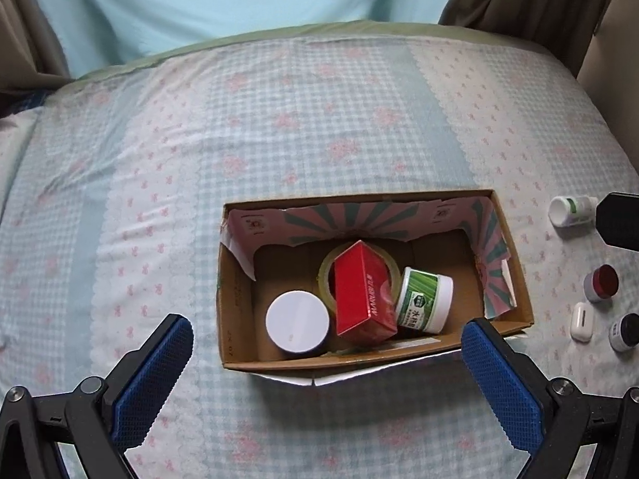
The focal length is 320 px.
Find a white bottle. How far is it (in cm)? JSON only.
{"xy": [572, 211], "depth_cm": 38.7}
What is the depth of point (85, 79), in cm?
61.7
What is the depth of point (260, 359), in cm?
34.5
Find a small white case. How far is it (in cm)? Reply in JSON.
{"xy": [580, 320], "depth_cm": 34.5}
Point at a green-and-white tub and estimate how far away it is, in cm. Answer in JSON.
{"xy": [424, 298], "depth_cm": 31.9}
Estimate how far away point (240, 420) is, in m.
0.316
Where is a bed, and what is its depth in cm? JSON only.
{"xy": [276, 128], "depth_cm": 50.4}
